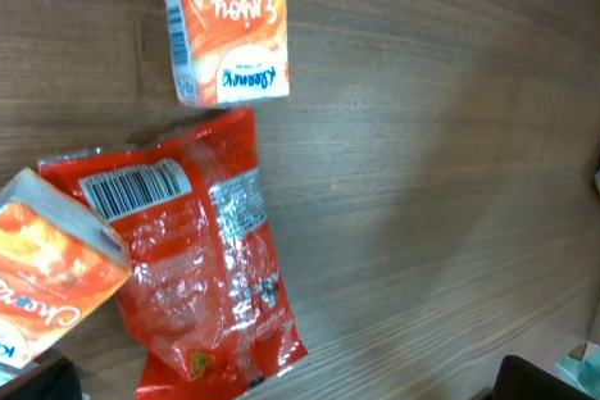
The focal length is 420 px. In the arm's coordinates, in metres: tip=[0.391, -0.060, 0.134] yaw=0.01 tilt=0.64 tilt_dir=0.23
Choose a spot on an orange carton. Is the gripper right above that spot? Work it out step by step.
Orange carton: pixel (32, 264)
Where the gripper would land: (133, 239)
Error right in the image ≈ -0.040 m
Error up in the image ≈ 0.000 m
Image right, in the arm's axes = (cos(yaw), sin(yaw)) = (cos(0.01), sin(0.01)) = (1.000, 0.010)
Image up, in the arm's axes = (-sin(yaw), cos(yaw)) = (-0.010, 1.000)
Move = error right * image right + error up * image up = -0.040 * (1.000, 0.010) + 0.000 * (-0.010, 1.000) = (-0.040, 0.000) m
New position = tip + move = (0.391, -0.060) + (-0.040, 0.000) = (0.351, -0.060) m
Distance to move = sqrt((-0.040)^2 + 0.000^2) = 0.040 m
Lined up (within 0.02 m)? 0.040 >= 0.02, so no
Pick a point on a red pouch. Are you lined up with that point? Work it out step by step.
Red pouch: pixel (175, 192)
Where the gripper would land: (133, 239)
Error right in the image ≈ 0.021 m
Error up in the image ≈ 0.018 m
Image right, in the arm's axes = (cos(yaw), sin(yaw)) = (cos(0.01), sin(0.01)) = (1.000, 0.010)
Image up, in the arm's axes = (-sin(yaw), cos(yaw)) = (-0.010, 1.000)
Move = error right * image right + error up * image up = 0.021 * (1.000, 0.010) + 0.018 * (-0.010, 1.000) = (0.021, 0.018) m
New position = tip + move = (0.391, -0.060) + (0.021, 0.018) = (0.412, -0.042) m
Distance to move = sqrt(0.021^2 + 0.018^2) = 0.028 m
Lined up (within 0.02 m)? 0.028 >= 0.02, so no
